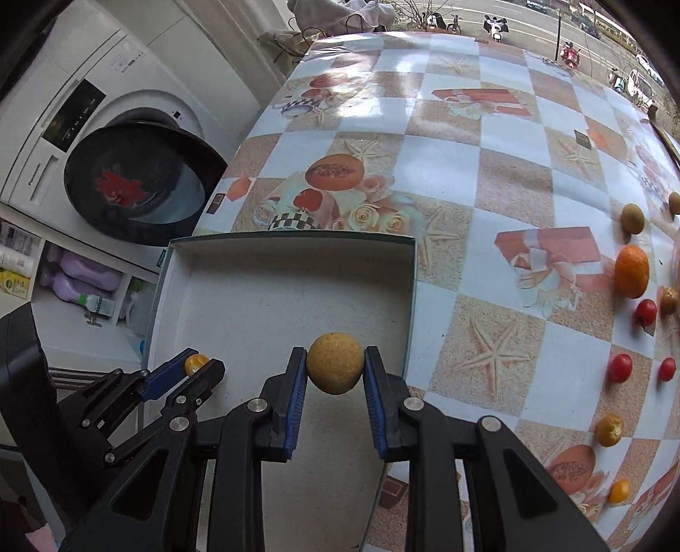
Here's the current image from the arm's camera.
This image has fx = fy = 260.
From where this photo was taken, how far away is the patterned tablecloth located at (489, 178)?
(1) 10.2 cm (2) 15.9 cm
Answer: 2
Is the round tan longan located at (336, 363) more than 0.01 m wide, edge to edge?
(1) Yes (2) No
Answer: 1
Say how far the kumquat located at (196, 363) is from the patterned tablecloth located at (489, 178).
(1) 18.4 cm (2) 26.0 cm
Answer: 2
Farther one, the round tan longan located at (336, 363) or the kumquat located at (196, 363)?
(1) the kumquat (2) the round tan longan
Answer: 1
